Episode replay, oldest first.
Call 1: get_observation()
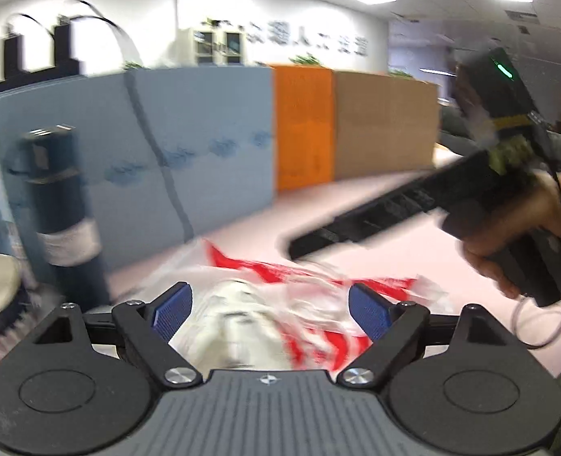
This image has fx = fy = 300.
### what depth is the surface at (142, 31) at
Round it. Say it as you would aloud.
Ten feet.

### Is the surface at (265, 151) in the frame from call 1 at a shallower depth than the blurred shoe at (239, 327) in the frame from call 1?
No.

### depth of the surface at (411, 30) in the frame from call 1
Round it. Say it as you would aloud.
Sixteen feet.

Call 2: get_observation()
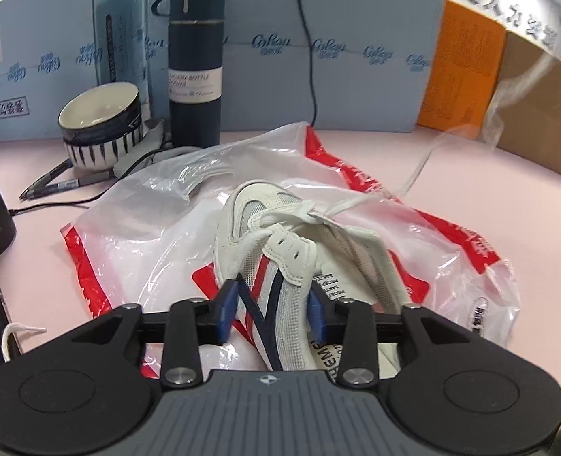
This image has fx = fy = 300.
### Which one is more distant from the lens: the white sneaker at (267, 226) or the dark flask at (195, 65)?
The dark flask.

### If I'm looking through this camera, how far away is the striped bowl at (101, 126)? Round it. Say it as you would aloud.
One foot.

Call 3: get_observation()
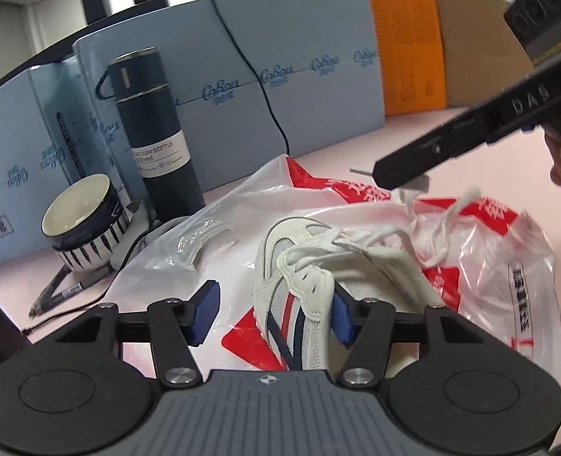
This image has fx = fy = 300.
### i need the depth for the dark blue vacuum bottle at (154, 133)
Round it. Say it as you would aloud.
One foot.

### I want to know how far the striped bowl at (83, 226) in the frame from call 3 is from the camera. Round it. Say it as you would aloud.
One foot.

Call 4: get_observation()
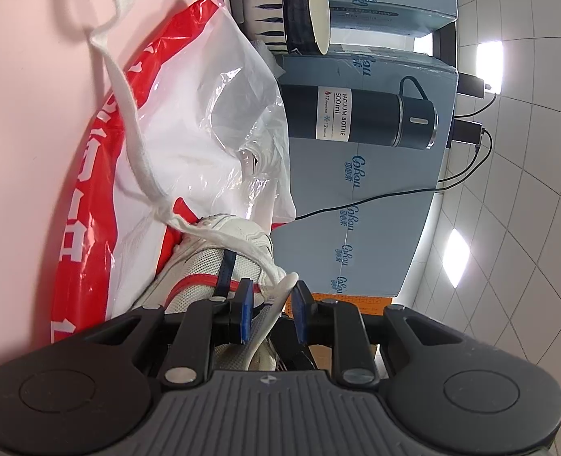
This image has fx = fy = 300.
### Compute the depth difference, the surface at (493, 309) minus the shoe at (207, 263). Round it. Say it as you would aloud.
Seven feet.

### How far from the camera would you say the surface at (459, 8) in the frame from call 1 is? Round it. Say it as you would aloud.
Eleven feet.

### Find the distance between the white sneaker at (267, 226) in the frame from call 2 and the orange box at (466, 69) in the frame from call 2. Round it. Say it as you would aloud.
Two feet.

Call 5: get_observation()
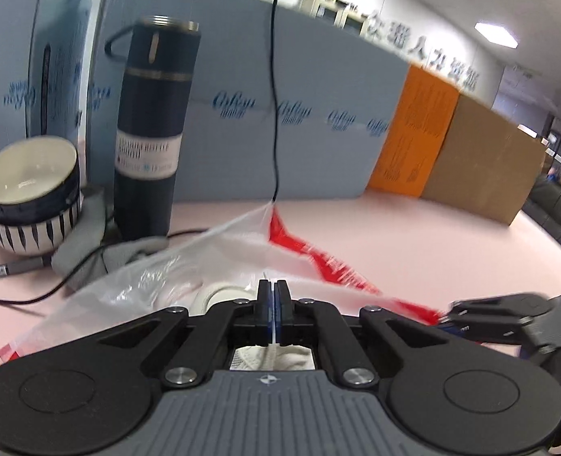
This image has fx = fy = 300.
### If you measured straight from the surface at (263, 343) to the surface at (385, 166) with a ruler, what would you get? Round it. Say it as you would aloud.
Two feet.

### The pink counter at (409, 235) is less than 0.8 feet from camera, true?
No.

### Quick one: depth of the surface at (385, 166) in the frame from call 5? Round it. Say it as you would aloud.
Two feet.

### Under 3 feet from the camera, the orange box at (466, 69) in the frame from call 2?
Yes.

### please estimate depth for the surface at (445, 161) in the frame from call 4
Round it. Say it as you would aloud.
Thirteen feet.

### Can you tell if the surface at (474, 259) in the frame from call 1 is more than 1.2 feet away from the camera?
No.

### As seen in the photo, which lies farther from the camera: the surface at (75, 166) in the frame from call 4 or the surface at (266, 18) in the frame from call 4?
The surface at (266, 18) in the frame from call 4.

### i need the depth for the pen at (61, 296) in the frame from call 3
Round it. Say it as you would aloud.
One foot.

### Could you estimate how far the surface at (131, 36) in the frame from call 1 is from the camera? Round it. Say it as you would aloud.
Ten feet.

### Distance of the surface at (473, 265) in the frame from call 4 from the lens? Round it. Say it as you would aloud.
Ten feet.

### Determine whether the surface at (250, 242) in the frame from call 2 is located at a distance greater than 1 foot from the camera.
No.

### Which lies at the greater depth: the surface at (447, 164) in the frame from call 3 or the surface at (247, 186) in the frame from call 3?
The surface at (447, 164) in the frame from call 3.

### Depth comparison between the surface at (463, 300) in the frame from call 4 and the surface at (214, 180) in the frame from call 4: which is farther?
The surface at (463, 300) in the frame from call 4.

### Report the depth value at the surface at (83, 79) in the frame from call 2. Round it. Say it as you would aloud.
One foot.

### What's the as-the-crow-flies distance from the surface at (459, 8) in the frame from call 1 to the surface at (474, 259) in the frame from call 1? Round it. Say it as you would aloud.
Nineteen feet.

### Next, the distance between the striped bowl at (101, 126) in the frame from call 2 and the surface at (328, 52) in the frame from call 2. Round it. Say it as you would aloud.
One foot.

